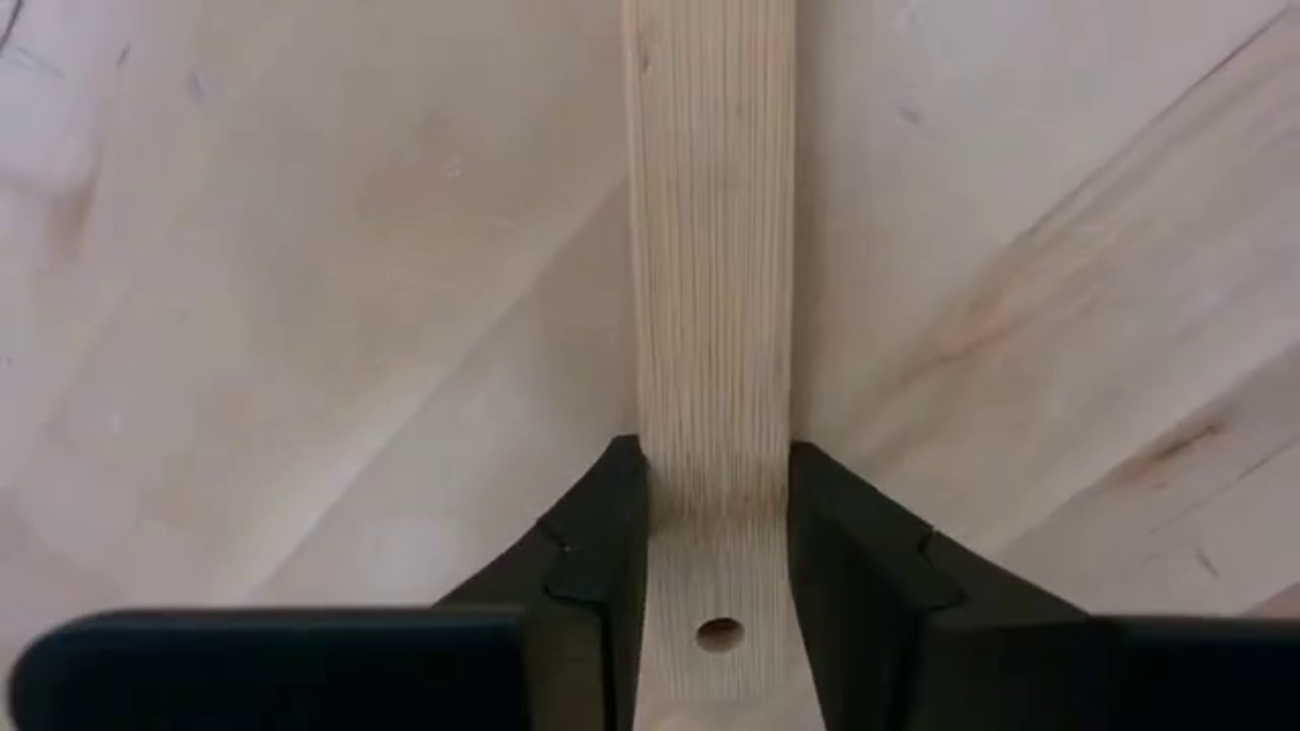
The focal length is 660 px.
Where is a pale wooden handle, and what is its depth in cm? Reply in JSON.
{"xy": [711, 47], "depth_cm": 8.3}
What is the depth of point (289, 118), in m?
0.093
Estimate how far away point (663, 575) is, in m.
0.103
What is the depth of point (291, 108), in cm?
9.3
